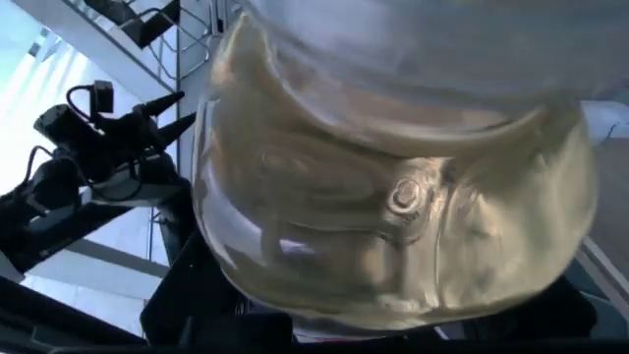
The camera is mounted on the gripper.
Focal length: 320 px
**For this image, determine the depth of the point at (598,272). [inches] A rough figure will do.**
16

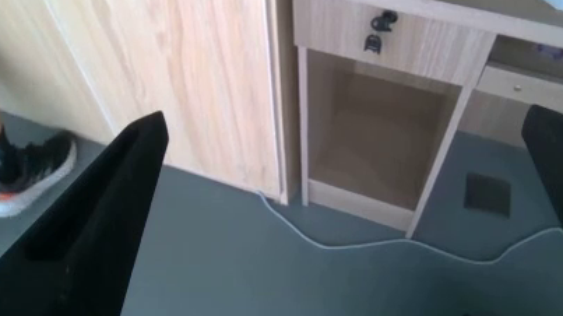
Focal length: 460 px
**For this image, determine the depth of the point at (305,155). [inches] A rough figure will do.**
39

